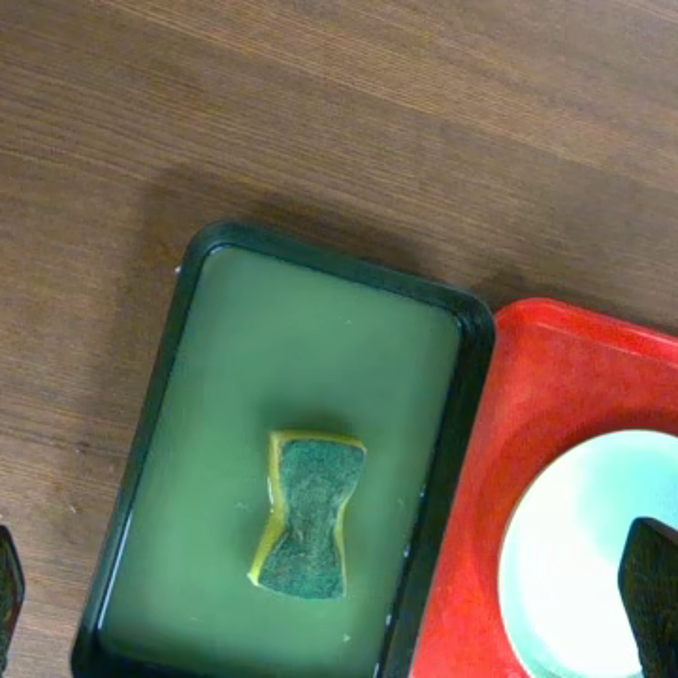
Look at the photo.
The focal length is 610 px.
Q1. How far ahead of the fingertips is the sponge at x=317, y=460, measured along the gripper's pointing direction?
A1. Around 21.9 cm.

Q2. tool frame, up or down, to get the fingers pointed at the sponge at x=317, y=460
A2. Down.

